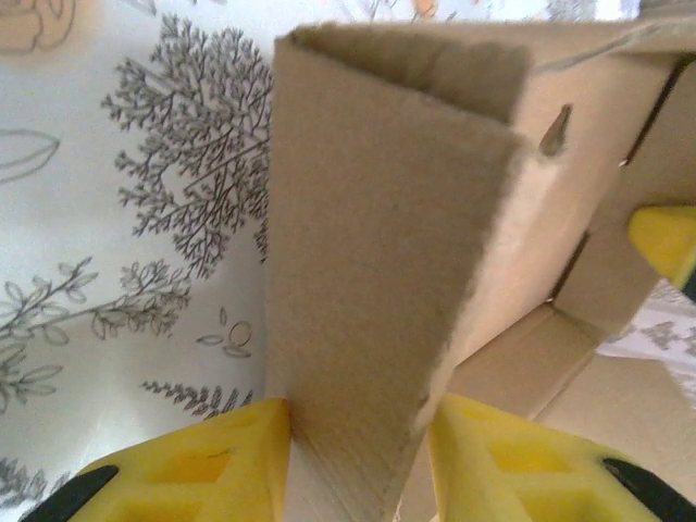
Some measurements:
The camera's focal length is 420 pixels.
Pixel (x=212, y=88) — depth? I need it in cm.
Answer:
Pixel (x=212, y=88) lies at roughly 10.1 cm from the camera.
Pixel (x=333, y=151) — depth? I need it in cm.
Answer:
Pixel (x=333, y=151) lies at roughly 6.4 cm from the camera.
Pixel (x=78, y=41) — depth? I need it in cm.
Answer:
Pixel (x=78, y=41) lies at roughly 7.8 cm from the camera.
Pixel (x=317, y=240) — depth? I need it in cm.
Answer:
Pixel (x=317, y=240) lies at roughly 7.3 cm from the camera.
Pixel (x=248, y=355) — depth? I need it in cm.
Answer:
Pixel (x=248, y=355) lies at roughly 12.3 cm from the camera.
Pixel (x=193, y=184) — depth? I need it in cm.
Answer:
Pixel (x=193, y=184) lies at roughly 10.1 cm from the camera.
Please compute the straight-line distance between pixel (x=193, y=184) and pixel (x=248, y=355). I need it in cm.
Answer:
The Euclidean distance from pixel (x=193, y=184) to pixel (x=248, y=355) measures 5.1 cm.
